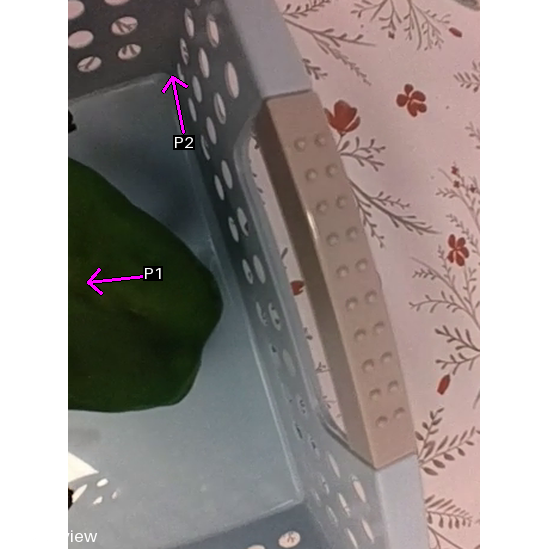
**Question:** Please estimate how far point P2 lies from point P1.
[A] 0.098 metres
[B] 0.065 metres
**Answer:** A

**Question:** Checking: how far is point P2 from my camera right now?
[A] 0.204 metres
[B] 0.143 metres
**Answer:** B

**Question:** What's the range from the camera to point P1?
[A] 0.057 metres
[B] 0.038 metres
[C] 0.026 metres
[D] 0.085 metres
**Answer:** D

